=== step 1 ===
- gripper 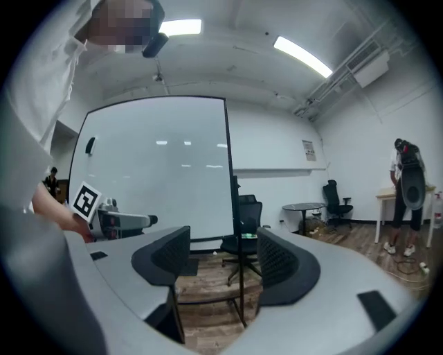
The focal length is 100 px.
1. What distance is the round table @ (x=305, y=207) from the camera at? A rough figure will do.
Approximately 143 cm
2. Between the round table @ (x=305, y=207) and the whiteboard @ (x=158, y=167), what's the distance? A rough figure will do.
Approximately 204 cm
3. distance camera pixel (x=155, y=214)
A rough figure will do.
Approximately 45 cm
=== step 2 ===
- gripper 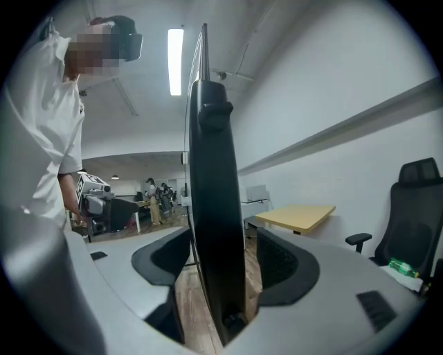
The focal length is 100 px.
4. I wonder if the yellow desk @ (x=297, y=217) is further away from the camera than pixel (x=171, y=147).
No
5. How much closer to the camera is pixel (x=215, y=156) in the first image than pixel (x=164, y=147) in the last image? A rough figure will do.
199 cm
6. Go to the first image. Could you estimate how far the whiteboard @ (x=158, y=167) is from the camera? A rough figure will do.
Approximately 50 cm
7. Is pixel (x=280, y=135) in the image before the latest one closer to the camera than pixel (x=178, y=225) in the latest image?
Yes
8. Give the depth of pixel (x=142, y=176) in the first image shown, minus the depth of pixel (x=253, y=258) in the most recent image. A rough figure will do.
-78 cm
